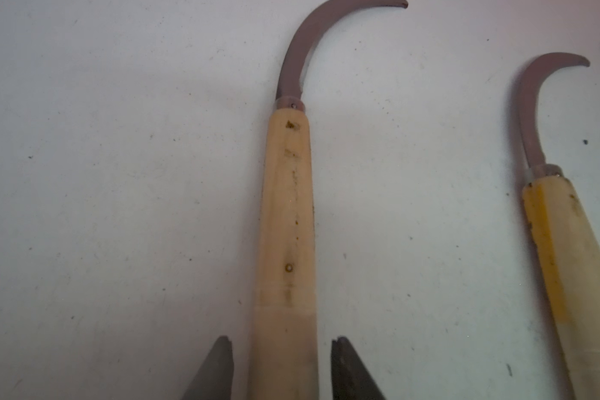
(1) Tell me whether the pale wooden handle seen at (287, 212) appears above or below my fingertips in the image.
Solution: above
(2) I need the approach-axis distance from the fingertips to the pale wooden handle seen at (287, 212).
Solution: 0.033 m
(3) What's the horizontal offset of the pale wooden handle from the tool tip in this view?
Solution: right by 0.003 m
